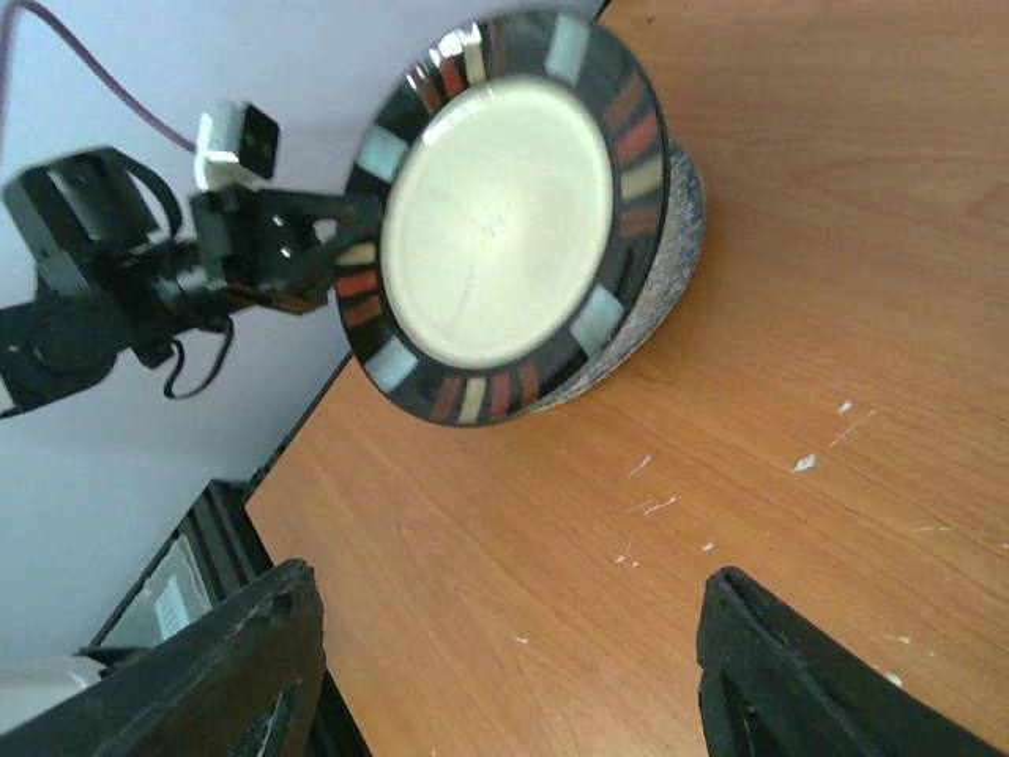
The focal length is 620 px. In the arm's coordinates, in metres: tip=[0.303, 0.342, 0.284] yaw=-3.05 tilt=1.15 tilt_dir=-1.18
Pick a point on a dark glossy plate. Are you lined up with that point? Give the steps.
Dark glossy plate: at (562, 48)
Going straight down, the gripper lands at: (833, 710)
Gap right in the picture ~ -0.016 m
Gap up in the picture ~ 0.281 m
Picture right, in the arm's axes = (cos(yaw), sin(yaw)) = (cos(-3.05), sin(-3.05)) = (-0.996, -0.091)
Picture up, in the arm's axes = (-sin(yaw), cos(yaw)) = (0.091, -0.996)
Move = gap right * picture right + gap up * picture up = -0.016 * (-0.996, -0.091) + 0.281 * (0.091, -0.996) = (0.042, -0.278) m
Goal = tip + move = (0.303, 0.342) + (0.042, -0.278) = (0.345, 0.064) m
Length of the move = sqrt(0.042**2 + (-0.278)**2) = 0.281 m
Lined up (within 0.02 m)? 0.281 >= 0.02, so no
